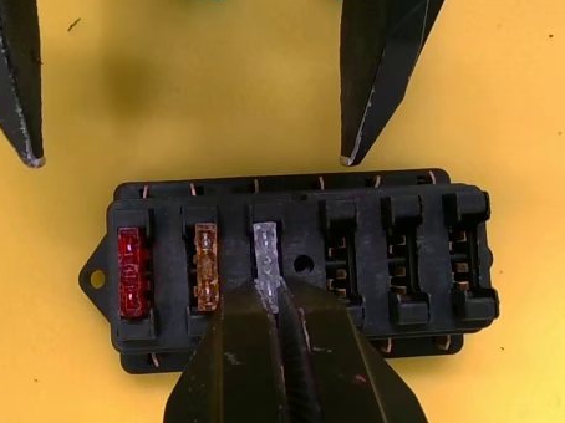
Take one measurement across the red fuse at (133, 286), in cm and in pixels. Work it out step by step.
Actual size ~ 2.0 cm
Edges: (132, 228), (135, 319)
Apparent size = sqrt((135 - 132)**2 + (319 - 228)**2) = 91 px
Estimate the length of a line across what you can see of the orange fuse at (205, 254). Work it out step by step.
Actual size ~ 2.1 cm
Edges: (205, 223), (205, 312)
Apparent size = 312 - 223 = 89 px
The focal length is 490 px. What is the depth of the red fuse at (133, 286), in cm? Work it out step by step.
Distance = focal length * actual size / apparent size = 490 * 2.0 / 91 = 10.8 cm
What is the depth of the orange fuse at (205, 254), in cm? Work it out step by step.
Distance = focal length * actual size / apparent size = 490 * 2.1 / 89 = 11.6 cm
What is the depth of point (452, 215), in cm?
11.3
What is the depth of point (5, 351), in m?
0.134
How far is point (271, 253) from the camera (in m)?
0.114
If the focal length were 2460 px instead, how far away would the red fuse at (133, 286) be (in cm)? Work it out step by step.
Distance = focal length * actual size / apparent size = 2460 * 2.0 / 91 = 54.1 cm
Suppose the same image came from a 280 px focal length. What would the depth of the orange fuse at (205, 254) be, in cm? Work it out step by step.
Distance = focal length * actual size / apparent size = 280 * 2.1 / 89 = 6.6 cm
